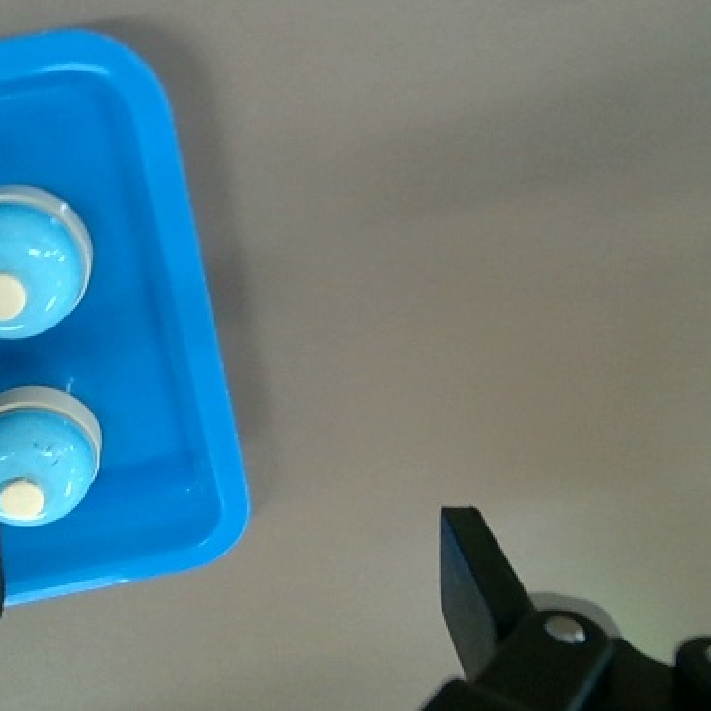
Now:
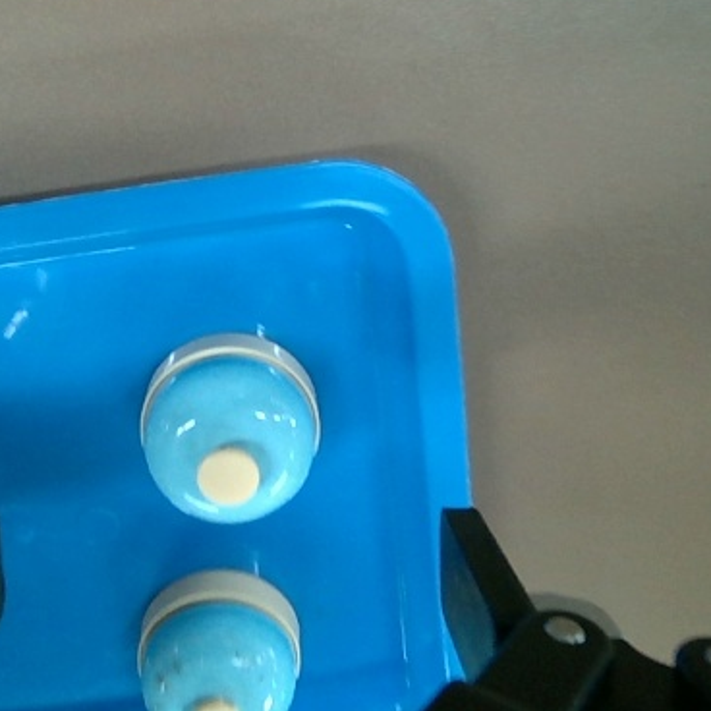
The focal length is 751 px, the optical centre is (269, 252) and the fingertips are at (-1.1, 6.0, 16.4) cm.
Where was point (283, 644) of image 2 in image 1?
[79, 439]
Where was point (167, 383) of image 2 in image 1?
out of view
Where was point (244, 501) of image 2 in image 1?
[15, 317]
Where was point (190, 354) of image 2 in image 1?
out of view
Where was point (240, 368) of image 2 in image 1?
[10, 211]
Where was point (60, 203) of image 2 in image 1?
out of view
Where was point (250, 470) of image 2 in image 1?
[17, 292]
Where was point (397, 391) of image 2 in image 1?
[145, 229]
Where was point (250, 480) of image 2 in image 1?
[18, 300]
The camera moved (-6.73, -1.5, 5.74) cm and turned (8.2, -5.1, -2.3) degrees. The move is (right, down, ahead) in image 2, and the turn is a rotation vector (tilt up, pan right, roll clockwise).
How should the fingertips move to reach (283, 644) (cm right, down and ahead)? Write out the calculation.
Same point in image 1: (79, 439)
Lens distortion: small
Corrected for the turn = (79, 439) rotated by (-8.2, 5.1, 2.3) degrees = (132, 547)
Parallax in x = 132 - 283 = -151 px
Pixels from centre = 132 - 269 = -137 px
Depth = (focal length * move right - pixels from centre * move ahead) / parallax = (751 * (-6.73) - (-137) * 5.74) / (-151) = (-5054.23 - (-786.38)) / (-151) = -4267.85 / (-151) = 28.3 cm
Right of the camera ≈ 0.5 cm
Down from the camera ≈ 15.0 cm
Offset = (right, down, depth) - fingertips = (0.5, 15.0, 28.3) - (-1.1, 6.0, 16.4) = (1.6, 9.0, 11.9) cm
Would the fingertips close on that exact spot? no
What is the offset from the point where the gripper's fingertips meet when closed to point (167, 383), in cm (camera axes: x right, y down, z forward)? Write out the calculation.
Same point in image 1: out of view, so can't triangulate
Estimated depth ≈ 25.5 cm
Right of the camera = (x - centre x) * depth / focal length = (167 - 269) * 25.5 / 751 = -3.5 cm
Down from the camera = (y - centre y) * depth / focal length = (383 - 252) * 25.5 / 751 = 4.4 cm
Offset = (right, down, depth) - fingertips = (-3.5, 4.4, 25.5) - (-1.1, 6.0, 16.4) = (-2.4, -1.6, 9.1) cm
Would the fingertips close on that exact spot? no
